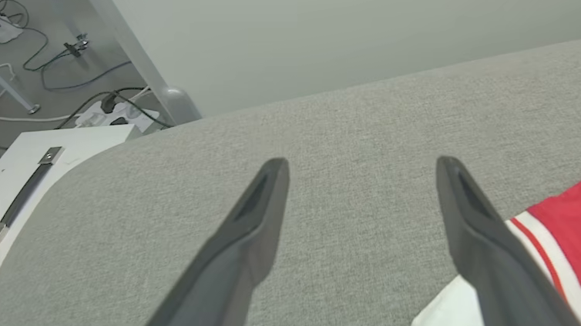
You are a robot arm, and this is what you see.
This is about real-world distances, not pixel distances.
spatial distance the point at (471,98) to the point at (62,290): 34 centimetres.
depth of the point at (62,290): 29 centimetres.
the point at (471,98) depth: 29 centimetres.
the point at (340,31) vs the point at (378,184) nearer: The point at (378,184).
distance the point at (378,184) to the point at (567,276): 12 centimetres.
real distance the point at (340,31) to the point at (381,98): 25 centimetres.
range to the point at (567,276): 18 centimetres.
